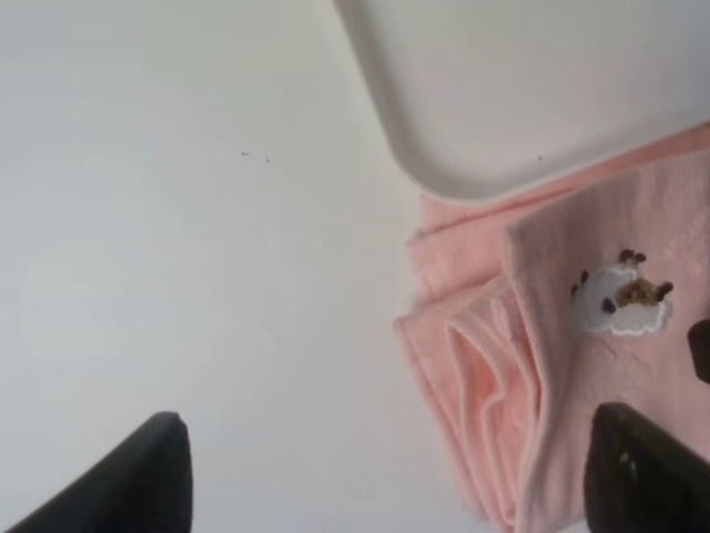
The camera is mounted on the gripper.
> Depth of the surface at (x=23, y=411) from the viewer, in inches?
11.8 inches
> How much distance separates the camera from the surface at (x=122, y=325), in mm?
288 millimeters
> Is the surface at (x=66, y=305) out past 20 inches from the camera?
no
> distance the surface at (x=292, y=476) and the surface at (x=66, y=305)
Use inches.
4.8 inches
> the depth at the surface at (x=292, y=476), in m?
0.299 meters
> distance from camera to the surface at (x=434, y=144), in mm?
261 millimeters
